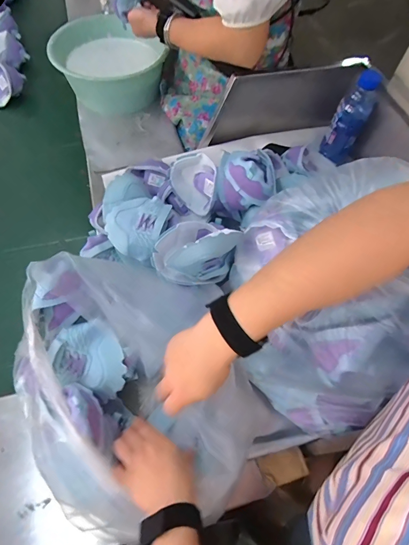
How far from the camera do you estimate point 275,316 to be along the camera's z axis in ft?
0.979

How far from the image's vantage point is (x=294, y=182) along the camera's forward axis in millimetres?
647

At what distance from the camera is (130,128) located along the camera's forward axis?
885 mm

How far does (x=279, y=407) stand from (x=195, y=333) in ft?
0.838

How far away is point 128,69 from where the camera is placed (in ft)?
3.327

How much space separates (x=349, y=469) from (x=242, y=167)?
458 millimetres

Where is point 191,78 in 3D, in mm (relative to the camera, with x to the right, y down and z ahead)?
(-34, -502, 844)

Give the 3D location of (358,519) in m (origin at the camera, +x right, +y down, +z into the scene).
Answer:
(0.104, 0.167, 0.220)

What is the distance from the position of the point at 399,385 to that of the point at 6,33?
1.337 meters

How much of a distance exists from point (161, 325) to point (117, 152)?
581 millimetres

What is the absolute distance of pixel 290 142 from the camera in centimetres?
84.3

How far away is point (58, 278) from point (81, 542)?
0.372 meters

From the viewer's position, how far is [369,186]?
0.415 meters

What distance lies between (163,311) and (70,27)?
917 mm

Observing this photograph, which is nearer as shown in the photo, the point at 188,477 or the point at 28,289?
the point at 188,477

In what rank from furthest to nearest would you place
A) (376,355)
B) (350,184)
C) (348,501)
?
(350,184) → (376,355) → (348,501)

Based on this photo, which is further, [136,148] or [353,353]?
[136,148]

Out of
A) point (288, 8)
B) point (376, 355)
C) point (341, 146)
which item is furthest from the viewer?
point (341, 146)

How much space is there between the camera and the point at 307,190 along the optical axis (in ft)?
1.497

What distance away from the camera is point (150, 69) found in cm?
81.3

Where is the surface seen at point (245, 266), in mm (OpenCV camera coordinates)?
(66, -10, 515)

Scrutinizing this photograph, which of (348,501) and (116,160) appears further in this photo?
(116,160)

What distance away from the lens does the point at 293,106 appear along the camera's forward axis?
0.947 m
